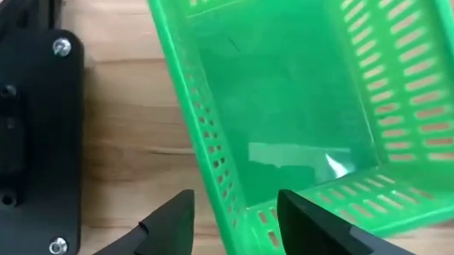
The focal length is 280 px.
[request] How far away is the green basket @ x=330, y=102 from the hand's fingertips? Answer in cm. Tell me briefly.
[reply] I'd put it at 10.5 centimeters.
